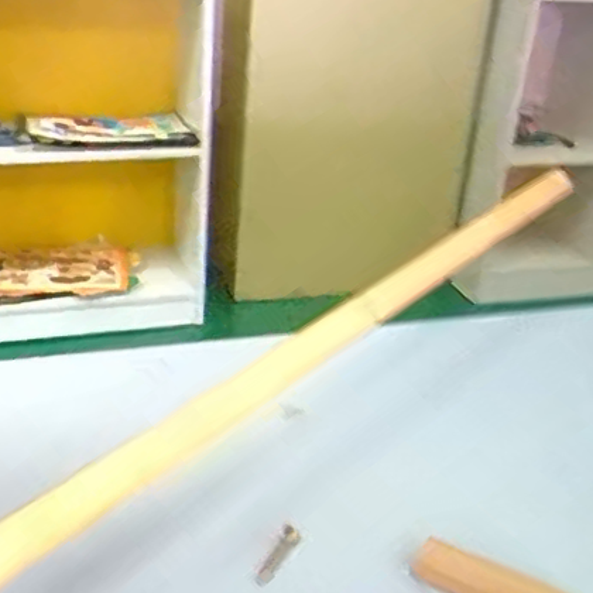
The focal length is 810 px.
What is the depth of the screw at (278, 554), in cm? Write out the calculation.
Edges: (295, 527), (260, 585)
True size: about 3.2 cm
Apparent size = sqrt((295 - 260)^2 + (585 - 527)^2) = 68 px
Distance = focal length * true size / apparent size = 810 * 3.2 / 68 = 38.1 cm
